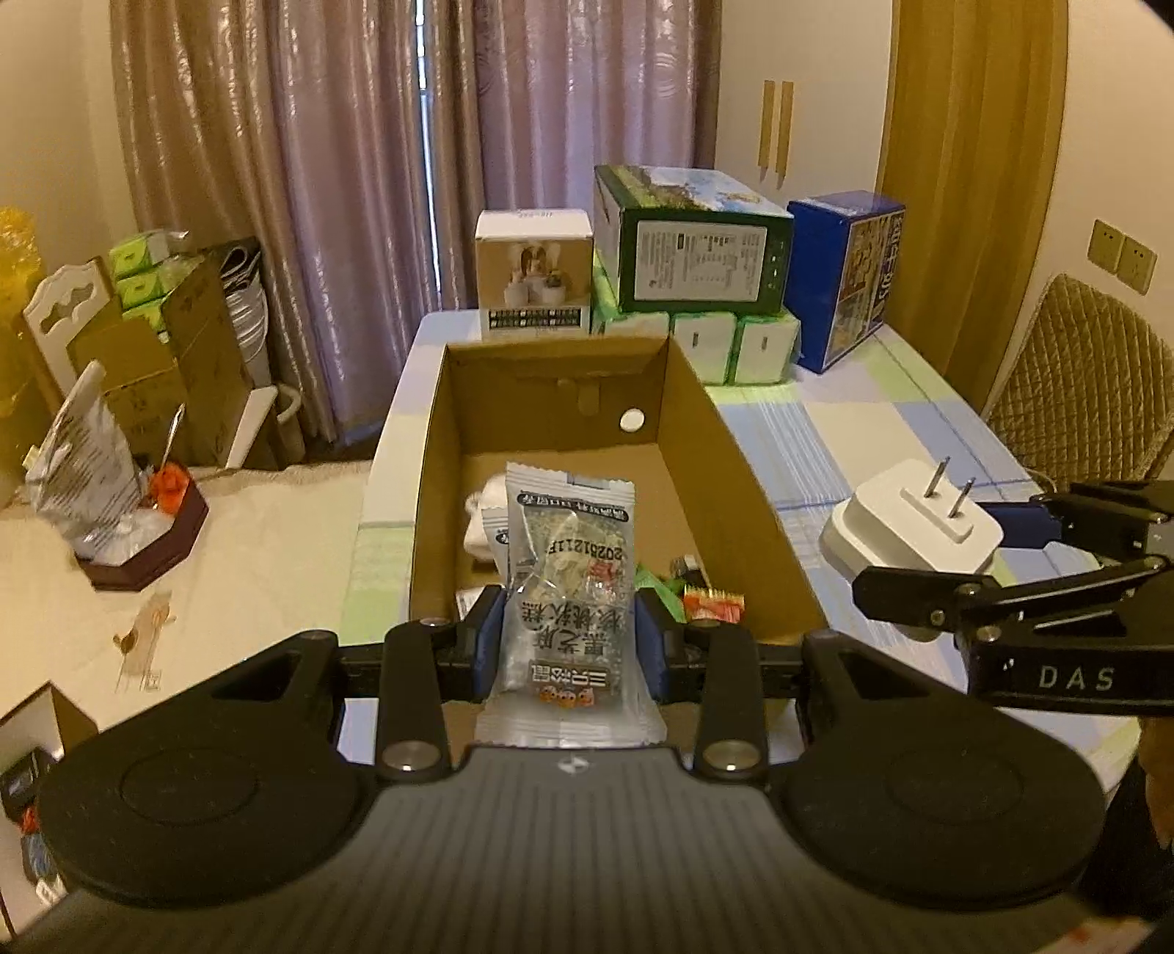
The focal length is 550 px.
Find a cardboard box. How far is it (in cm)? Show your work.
Pixel: (532, 253)
Opposite edges: (476, 274), (591, 271)
Apparent size = √((591 - 476)² + (274 - 271)²) = 115 px
Actual size ≈ 13.2 cm
Depth = focal length × actual size / apparent size = 550 × 13.2 / 115 = 63.1 cm
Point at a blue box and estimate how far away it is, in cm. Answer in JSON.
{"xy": [845, 246], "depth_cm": 58.5}
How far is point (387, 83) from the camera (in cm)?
117.9
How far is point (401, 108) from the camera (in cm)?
122.4
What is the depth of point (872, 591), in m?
0.161
